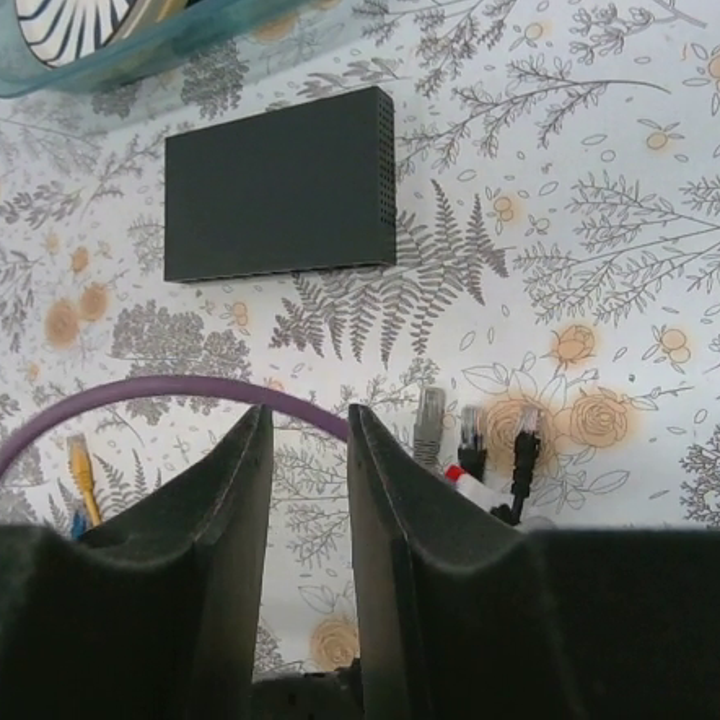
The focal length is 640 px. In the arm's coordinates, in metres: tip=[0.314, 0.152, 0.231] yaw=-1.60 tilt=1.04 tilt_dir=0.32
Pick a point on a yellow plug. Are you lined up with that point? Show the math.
Yellow plug: pixel (80, 466)
Where the gripper would land if it went straight down: (523, 400)
Gap right in the image ≈ -0.329 m
Gap up in the image ≈ -0.054 m
Image right, in the arm's axes = (cos(yaw), sin(yaw)) = (cos(-1.60), sin(-1.60)) = (-0.029, -1.000)
Image up, in the arm's axes = (-sin(yaw), cos(yaw)) = (1.000, -0.029)
Move = gap right × image right + gap up × image up = -0.329 × (-0.029, -1.000) + (-0.054) × (1.000, -0.029) = (-0.044, 0.331) m
Target = tip + move = (0.314, 0.152) + (-0.044, 0.331) = (0.270, 0.483) m
Length of the move = √((-0.044)² + 0.331²) = 0.334 m
Lined up (within 0.02 m)? 0.334 ≥ 0.02, so no
